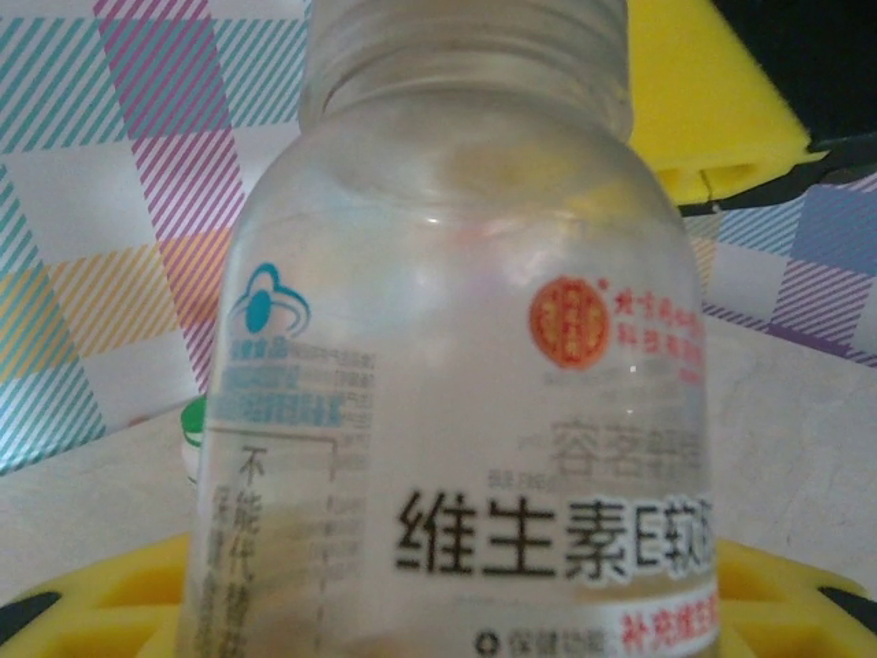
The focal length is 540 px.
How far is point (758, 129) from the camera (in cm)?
8.6
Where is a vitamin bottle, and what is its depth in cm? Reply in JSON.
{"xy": [466, 411], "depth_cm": 4.9}
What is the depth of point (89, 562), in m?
0.371
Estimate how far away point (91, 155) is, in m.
0.432
